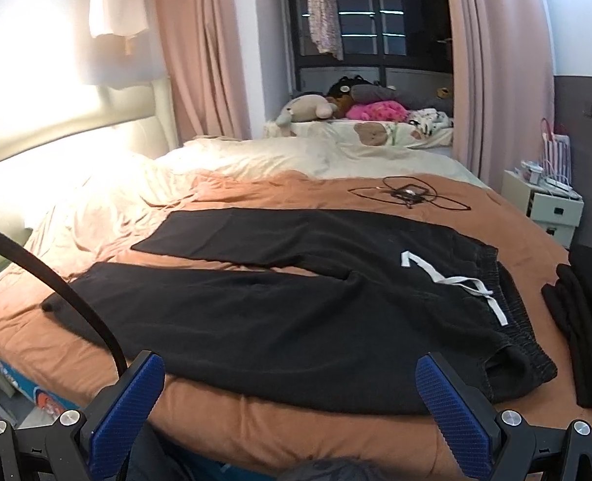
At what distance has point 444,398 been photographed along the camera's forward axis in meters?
0.080

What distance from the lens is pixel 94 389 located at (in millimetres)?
265

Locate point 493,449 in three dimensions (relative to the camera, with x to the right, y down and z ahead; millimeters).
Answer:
(51, 52, 53)

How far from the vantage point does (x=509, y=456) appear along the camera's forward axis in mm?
46

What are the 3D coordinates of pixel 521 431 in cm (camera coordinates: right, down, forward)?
(6.0, 4.8, 5.2)

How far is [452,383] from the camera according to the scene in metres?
0.080

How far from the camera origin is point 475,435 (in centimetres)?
6.0

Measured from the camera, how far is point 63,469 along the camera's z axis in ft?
0.121

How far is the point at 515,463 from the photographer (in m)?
0.043

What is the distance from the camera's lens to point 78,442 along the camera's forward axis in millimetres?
49
